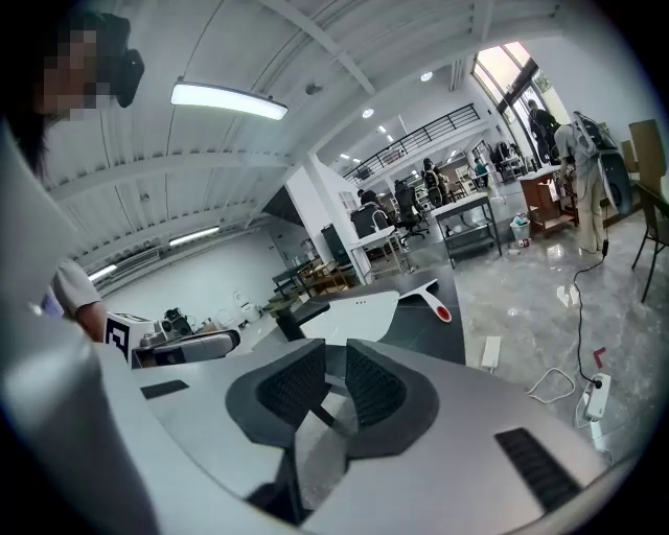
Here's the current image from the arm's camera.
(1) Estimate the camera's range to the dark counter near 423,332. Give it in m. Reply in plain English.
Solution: That's 0.32 meters.
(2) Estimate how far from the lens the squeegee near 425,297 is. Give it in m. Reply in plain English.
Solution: Depth: 0.40 meters.
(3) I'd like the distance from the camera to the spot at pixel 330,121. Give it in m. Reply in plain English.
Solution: 2.05 meters.
